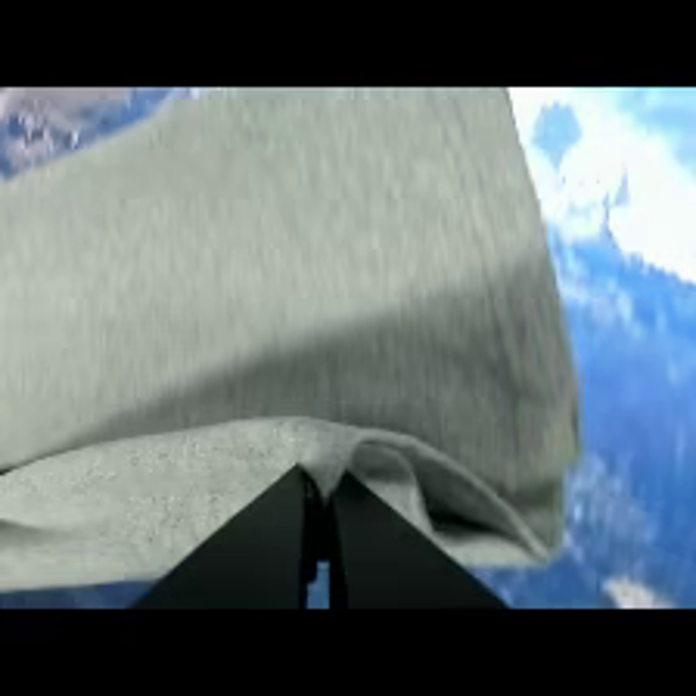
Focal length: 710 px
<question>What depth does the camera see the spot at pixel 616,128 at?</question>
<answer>259 mm.</answer>
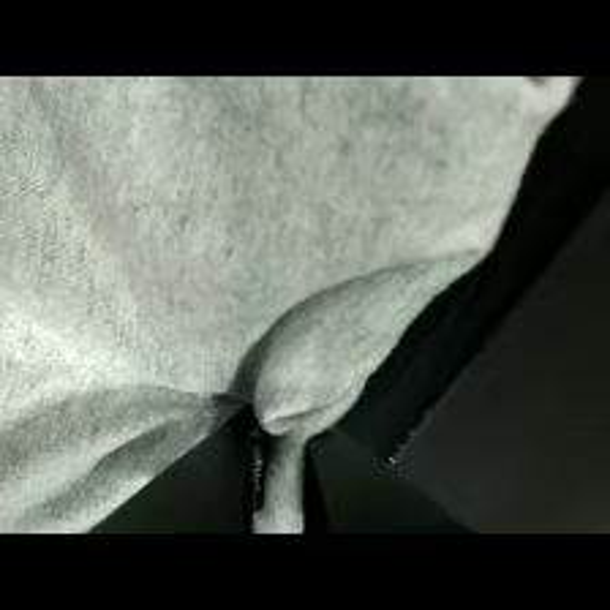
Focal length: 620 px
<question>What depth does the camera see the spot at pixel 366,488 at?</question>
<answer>136 mm.</answer>
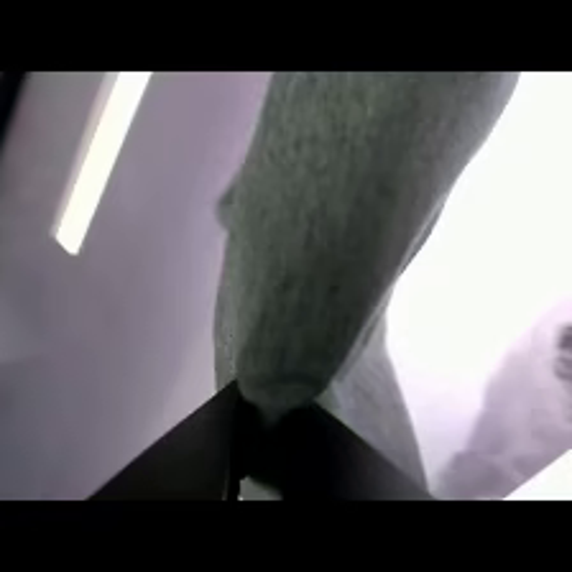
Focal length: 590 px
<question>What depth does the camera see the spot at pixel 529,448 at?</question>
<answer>368 mm.</answer>
